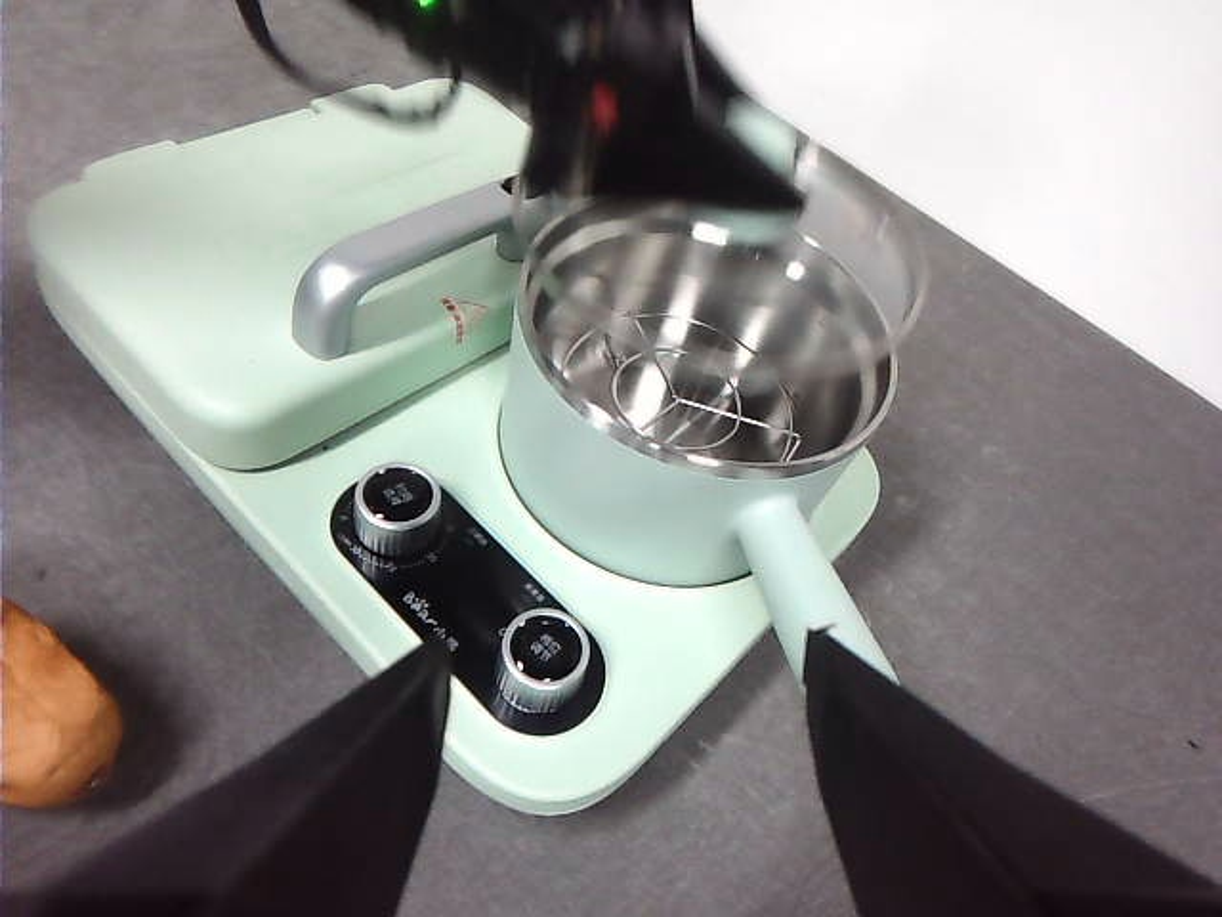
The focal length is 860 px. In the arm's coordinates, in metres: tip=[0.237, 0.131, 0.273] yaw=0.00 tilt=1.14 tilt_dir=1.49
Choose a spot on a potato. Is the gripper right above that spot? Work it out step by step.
Potato: pixel (62, 736)
Where the gripper would land: below the picture
Error right in the picture: about -0.154 m
Error up in the picture: about 0.066 m
Picture right, in the arm's axes = (cos(yaw), sin(yaw)) = (cos(0.00), sin(0.00)) = (1.000, 0.000)
Picture up, in the arm's axes = (-sin(yaw), cos(yaw)) = (0.000, 1.000)
Move = error right * picture right + error up * picture up = -0.154 * (1.000, 0.000) + 0.066 * (0.000, 1.000) = (-0.154, 0.066) m
Target = tip + move = (0.237, 0.131) + (-0.154, 0.066) = (0.083, 0.197) m
Length of the move = sqrt((-0.154)^2 + 0.066^2) = 0.168 m
Lined up (within 0.02 m)? 0.168 >= 0.02, so no
